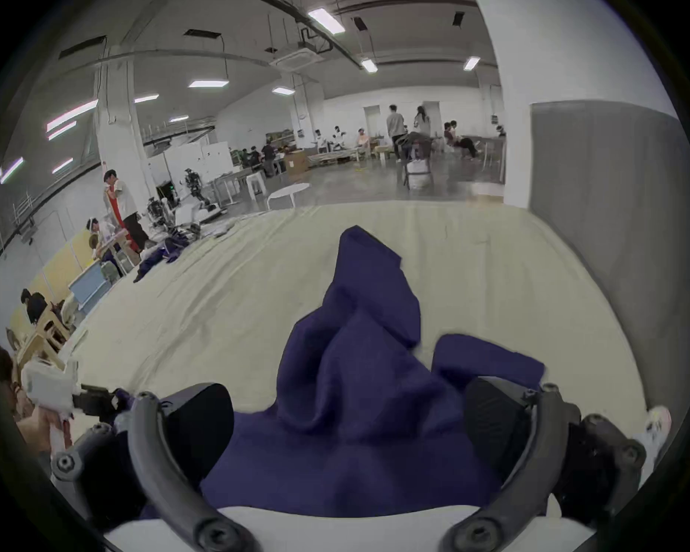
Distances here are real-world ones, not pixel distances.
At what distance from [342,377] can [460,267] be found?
0.926 feet

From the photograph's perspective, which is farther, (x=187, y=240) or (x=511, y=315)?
(x=187, y=240)

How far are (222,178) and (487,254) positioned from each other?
5422 mm

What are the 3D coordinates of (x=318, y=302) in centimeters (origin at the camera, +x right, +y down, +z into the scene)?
(-4.2, 4.2, 33.5)

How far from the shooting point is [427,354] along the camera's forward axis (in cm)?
22.5

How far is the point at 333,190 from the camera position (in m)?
3.357

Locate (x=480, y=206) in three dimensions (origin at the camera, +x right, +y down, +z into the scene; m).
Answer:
(0.447, -0.233, 0.586)

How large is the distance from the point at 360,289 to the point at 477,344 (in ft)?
0.589

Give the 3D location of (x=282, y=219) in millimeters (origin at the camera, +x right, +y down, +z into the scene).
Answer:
(-233, -213, 758)

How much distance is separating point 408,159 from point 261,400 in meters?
3.060

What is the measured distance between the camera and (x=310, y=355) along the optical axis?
0.228 metres

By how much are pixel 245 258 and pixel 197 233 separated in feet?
2.008

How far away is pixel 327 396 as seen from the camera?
7.30 inches

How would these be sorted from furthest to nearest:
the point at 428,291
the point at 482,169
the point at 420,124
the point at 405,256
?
1. the point at 420,124
2. the point at 482,169
3. the point at 405,256
4. the point at 428,291

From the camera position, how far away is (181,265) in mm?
621

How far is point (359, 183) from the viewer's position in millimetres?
3442

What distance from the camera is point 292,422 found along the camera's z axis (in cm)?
17.5

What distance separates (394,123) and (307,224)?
584.2 centimetres

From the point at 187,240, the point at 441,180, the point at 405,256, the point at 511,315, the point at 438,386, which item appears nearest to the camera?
the point at 438,386

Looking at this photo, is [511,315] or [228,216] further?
[228,216]

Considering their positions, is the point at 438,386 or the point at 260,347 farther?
the point at 260,347

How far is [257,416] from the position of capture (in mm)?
190

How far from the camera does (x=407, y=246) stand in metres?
0.435
